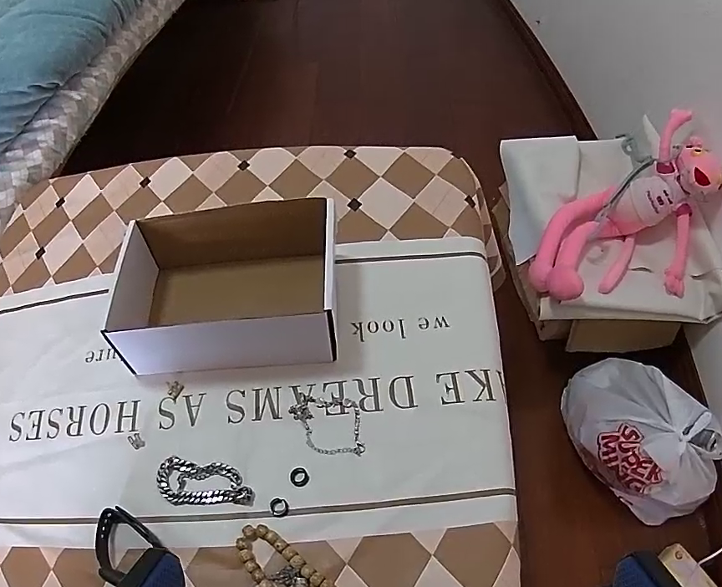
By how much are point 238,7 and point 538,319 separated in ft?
6.545

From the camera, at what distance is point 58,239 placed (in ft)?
1.727

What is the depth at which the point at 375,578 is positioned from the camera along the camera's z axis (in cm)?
31.3

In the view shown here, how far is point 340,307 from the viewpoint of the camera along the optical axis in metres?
0.450

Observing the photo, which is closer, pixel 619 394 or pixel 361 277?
pixel 361 277

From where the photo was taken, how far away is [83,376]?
417 millimetres

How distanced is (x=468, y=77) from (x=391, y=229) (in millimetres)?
1273

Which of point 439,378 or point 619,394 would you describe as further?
point 619,394

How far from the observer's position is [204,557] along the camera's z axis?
32.2 centimetres

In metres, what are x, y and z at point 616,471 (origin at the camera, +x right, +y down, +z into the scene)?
(0.366, 0.241, 0.639)

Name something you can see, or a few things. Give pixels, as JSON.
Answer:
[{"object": "silver chain", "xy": [204, 482]}, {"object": "bead bracelet", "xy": [292, 583]}]

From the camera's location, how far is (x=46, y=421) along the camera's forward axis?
39.1cm

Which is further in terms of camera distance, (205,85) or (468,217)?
(205,85)

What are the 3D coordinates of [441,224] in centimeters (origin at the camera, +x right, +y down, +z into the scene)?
(7.9, -7.0, 50.9)

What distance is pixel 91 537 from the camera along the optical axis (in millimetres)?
330

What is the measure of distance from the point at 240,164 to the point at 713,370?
82.1cm

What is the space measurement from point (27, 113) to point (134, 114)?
919mm

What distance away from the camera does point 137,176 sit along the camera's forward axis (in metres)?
0.579
